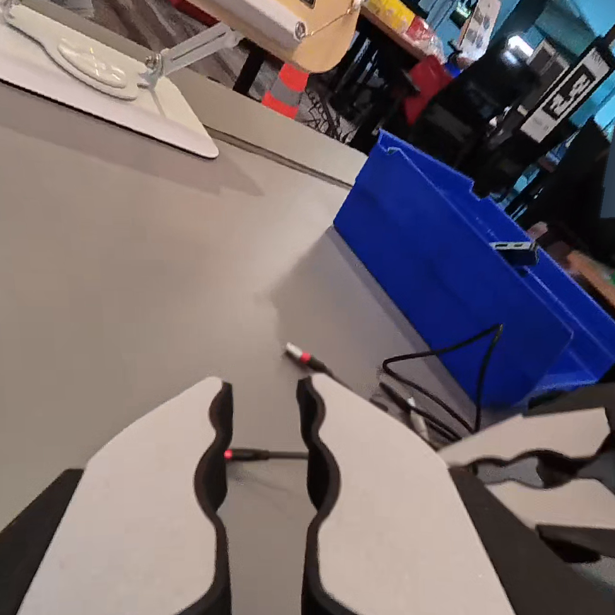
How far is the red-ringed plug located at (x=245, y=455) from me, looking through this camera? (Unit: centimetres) 24.6 centimetres
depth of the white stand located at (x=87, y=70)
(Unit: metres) 0.481 metres
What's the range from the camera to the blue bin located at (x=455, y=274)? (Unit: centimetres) 49.2 centimetres
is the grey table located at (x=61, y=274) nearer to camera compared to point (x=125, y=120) Yes
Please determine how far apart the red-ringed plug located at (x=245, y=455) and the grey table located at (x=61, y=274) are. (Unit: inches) 5.5 inches
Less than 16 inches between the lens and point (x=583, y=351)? No
